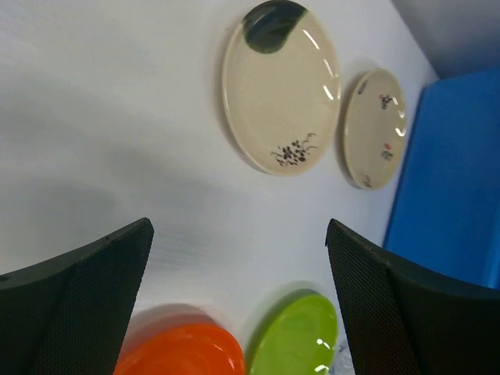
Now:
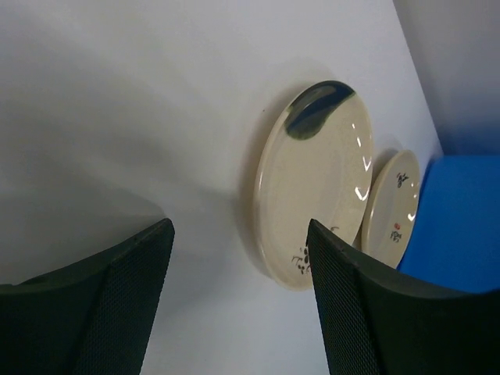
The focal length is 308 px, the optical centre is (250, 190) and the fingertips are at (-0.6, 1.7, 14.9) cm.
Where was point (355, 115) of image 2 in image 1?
[314, 33]
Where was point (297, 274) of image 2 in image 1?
[277, 165]
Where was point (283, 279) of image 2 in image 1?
[265, 166]
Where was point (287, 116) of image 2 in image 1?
[242, 27]
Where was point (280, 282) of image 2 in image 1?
[263, 168]
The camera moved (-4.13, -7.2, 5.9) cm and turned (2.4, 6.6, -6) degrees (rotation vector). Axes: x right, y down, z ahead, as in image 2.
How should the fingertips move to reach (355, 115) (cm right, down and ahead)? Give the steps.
Same point in image 1: (314, 33)
Lens distortion: small
Without the rotation = (314, 33) rotated by (-2.4, -6.6, 6) degrees = (292, 57)
Disparity in x = 292 - 355 = -63 px
Pixels from centre = 292 - 250 = 42 px
Depth = (focal length · move right - pixels from centre · move ahead) / disparity = (308 · (-4.13) - 42 · 5.9) / (-63) = (-1272.04 - 247.8) / (-63) = -1519.84 / (-63) = 24.1 cm
Right of the camera = (x - centre x) · depth / focal length = (355 - 250) · 24.1 / 308 = 8.2 cm
Down from the camera = (y - centre y) · depth / focal length = (115 - 190) · 24.1 / 308 = -5.9 cm
Offset = (right, down, depth) - fingertips = (8.2, -5.9, 24.1) - (-0.6, 1.7, 14.9) = (8.8, -7.6, 9.2) cm
Between the fingers? no
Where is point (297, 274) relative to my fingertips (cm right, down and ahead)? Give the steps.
Same point in image 1: (277, 165)
Lens distortion: small
Without the rotation = (277, 165) rotated by (-2.4, -6.6, 6) degrees = (243, 179)
Disparity in y = 179 - 274 = -95 px
Pixels from centre = 179 - 190 = -11 px
Depth = (focal length · move down - pixels from centre · move ahead) / disparity = (308 · (-7.2) - (-11) · 5.9) / (-95) = (-2217.6 - (-64.9)) / (-95) = -2152.7 / (-95) = 22.7 cm
Right of the camera = (x - centre x) · depth / focal length = (297 - 250) · 22.7 / 308 = 3.5 cm
Down from the camera = (y - centre y) · depth / focal length = (274 - 190) · 22.7 / 308 = 6.2 cm
Offset = (right, down, depth) - fingertips = (3.5, 6.2, 22.7) - (-0.6, 1.7, 14.9) = (4.1, 4.5, 7.8) cm
Between the fingers? no
